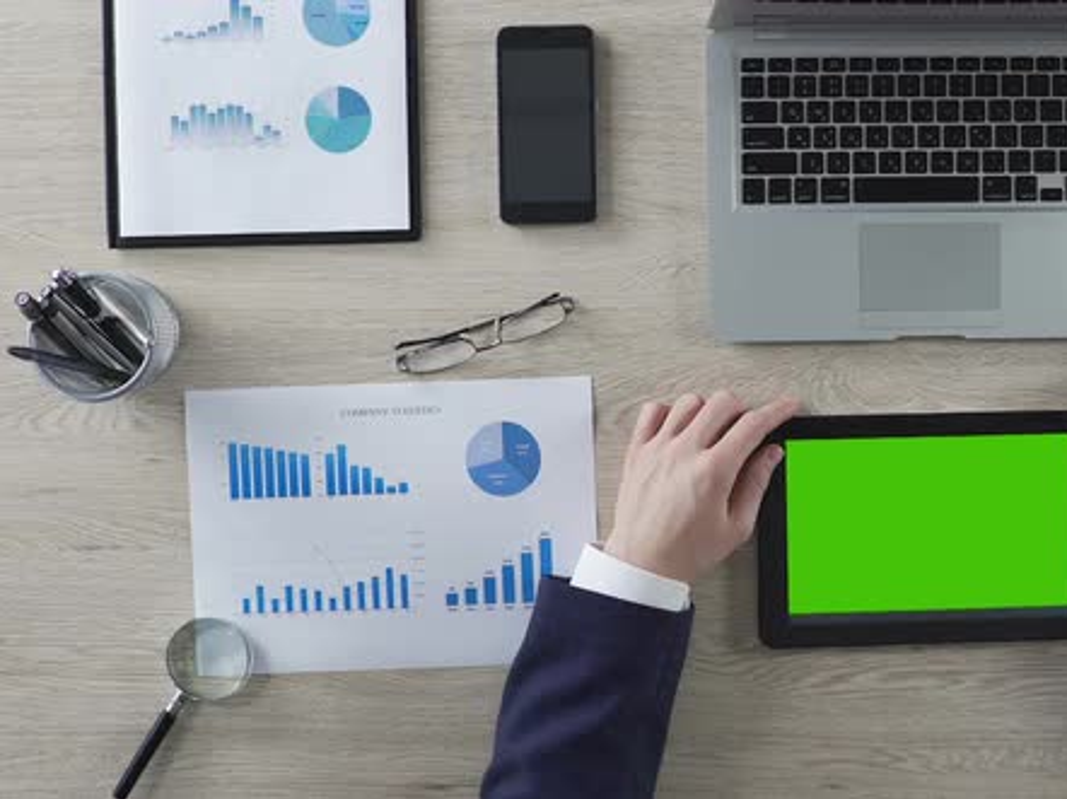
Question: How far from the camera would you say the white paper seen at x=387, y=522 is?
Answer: The white paper seen at x=387, y=522 appears at a camera distance of 1159 millimeters.

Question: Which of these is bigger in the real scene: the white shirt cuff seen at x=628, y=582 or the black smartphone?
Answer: Comparing the real dimensions of the white shirt cuff seen at x=628, y=582 and the black smartphone, the bigger is the black smartphone.

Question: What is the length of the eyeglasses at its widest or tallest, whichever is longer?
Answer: The estimate for the length of the eyeglasses is 138 millimeters.

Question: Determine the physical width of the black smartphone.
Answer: The black smartphone measures 68 millimeters across.

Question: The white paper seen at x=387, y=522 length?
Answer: The span of the white paper seen at x=387, y=522 along its longest direction is 292 millimeters.

